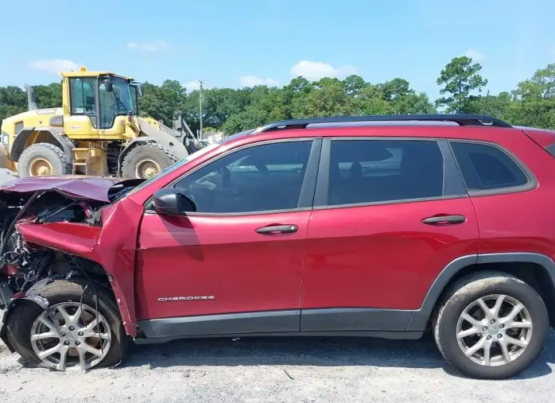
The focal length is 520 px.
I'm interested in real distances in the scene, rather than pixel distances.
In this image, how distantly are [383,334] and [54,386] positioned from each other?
7.76 feet

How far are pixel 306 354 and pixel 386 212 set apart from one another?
4.56ft

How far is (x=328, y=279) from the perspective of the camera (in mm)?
3612

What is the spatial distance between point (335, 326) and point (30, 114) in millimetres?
16076

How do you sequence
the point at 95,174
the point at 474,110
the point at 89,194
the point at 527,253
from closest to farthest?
the point at 527,253, the point at 89,194, the point at 95,174, the point at 474,110

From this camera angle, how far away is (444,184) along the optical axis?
3656mm

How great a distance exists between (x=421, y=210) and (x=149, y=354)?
2450 millimetres

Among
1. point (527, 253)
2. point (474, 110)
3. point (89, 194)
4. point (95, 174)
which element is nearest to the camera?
point (527, 253)

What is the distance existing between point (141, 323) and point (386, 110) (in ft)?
196

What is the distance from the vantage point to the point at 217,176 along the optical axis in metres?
3.83

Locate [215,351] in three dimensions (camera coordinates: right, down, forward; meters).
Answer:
(-0.50, 1.23, 4.23)

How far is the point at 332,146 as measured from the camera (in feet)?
12.4

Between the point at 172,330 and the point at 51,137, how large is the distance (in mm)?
13988

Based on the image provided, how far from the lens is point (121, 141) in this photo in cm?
1561

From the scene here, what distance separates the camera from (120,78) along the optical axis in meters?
15.5

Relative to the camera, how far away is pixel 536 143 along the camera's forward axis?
3750 mm

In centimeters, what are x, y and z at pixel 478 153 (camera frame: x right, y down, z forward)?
(147, -36, 373)

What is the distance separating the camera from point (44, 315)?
386 cm

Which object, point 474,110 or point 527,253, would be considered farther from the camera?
point 474,110

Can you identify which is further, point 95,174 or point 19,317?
point 95,174

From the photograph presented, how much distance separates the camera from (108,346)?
3.89m

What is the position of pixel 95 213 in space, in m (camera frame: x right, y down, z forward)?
(-1.39, 0.09, 4.08)

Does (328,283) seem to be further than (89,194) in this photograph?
No
